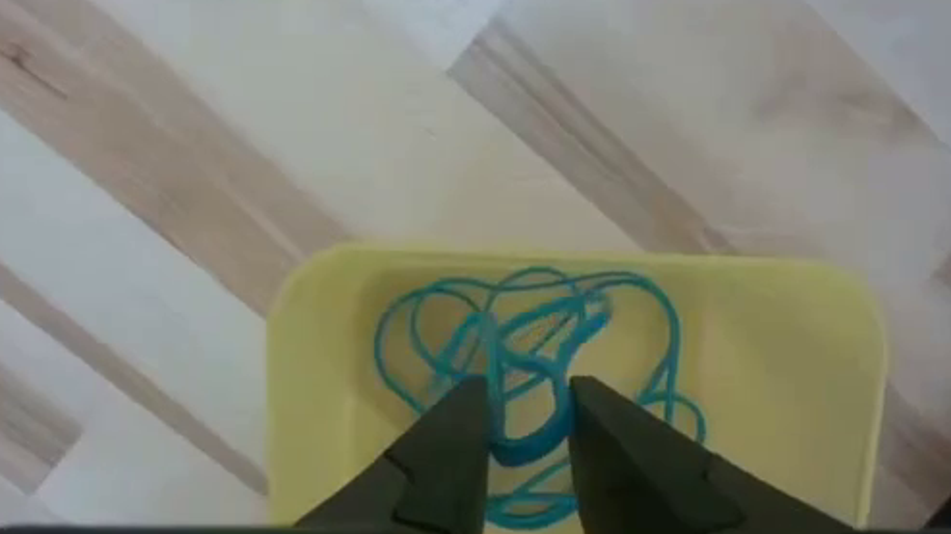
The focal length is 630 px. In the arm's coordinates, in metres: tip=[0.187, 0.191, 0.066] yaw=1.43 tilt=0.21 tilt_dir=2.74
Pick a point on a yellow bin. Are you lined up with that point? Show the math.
Yellow bin: at (782, 338)
Where the gripper would land: (488, 312)
Offset right in the image ≈ 0.094 m
Offset up in the image ≈ -0.009 m
Image right, in the arm's axes = (cos(yaw), sin(yaw)) = (cos(1.43), sin(1.43)) = (0.140, 0.990)
Image up, in the arm's axes = (-sin(yaw), cos(yaw)) = (-0.990, 0.140)
Move = offset right × image right + offset up × image up = 0.094 × (0.140, 0.990) + (-0.009) × (-0.990, 0.140) = (0.022, 0.092) m
Goal = tip + move = (0.187, 0.191) + (0.022, 0.092) = (0.209, 0.283) m
Length of the move = √(0.022² + 0.092²) = 0.095 m
Lined up (within 0.02 m)? 0.095 ≥ 0.02, so no
